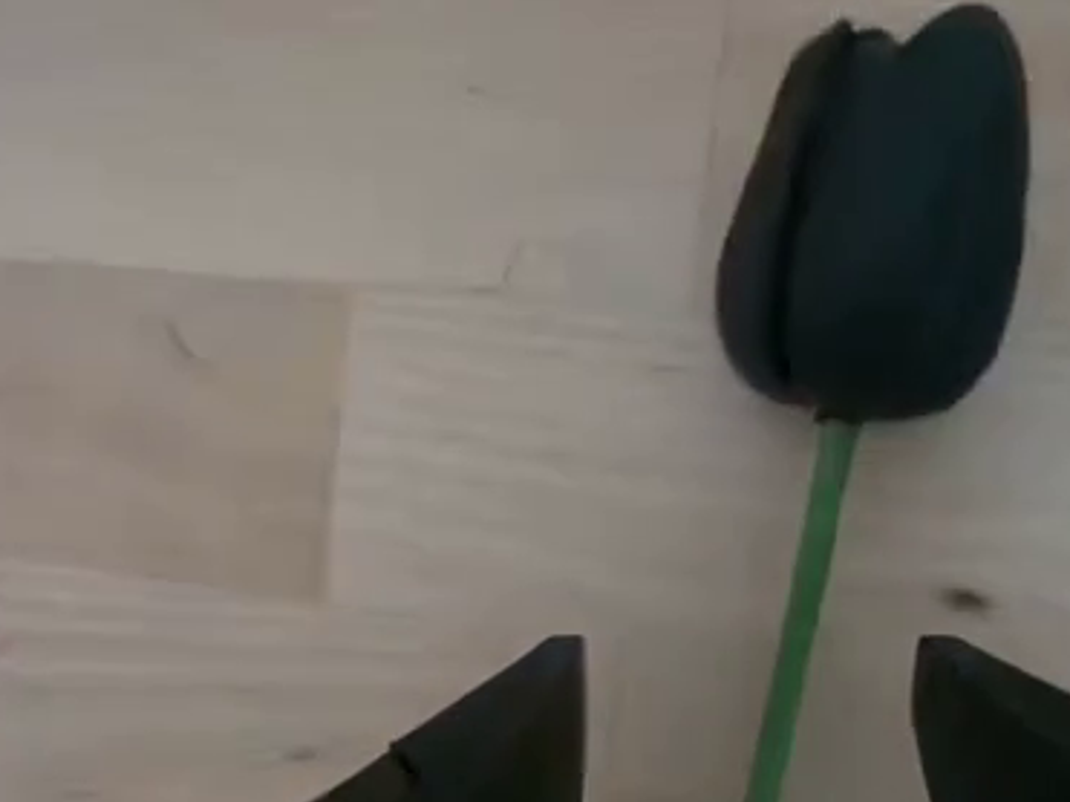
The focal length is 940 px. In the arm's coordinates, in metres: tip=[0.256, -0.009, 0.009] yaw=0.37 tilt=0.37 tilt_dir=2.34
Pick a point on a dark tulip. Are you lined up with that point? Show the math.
Dark tulip: pixel (875, 209)
Spot straight below the gripper: (755, 644)
Offset right in the picture ~ 0.014 m
Offset up in the picture ~ 0.053 m
Picture right, in the arm's axes = (cos(yaw), sin(yaw)) = (cos(0.37), sin(0.37)) = (0.932, 0.362)
Picture up, in the arm's axes = (-sin(yaw), cos(yaw)) = (-0.362, 0.932)
Move = offset right * picture right + offset up * picture up = 0.014 * (0.932, 0.362) + 0.053 * (-0.362, 0.932) = (-0.006, 0.054) m
Target = tip + move = (0.256, -0.009) + (-0.006, 0.054) = (0.250, 0.045) m
Length of the move = sqrt((-0.006)**2 + 0.054**2) = 0.054 m
Lined up (within 0.02 m)? 0.054 >= 0.02, so no
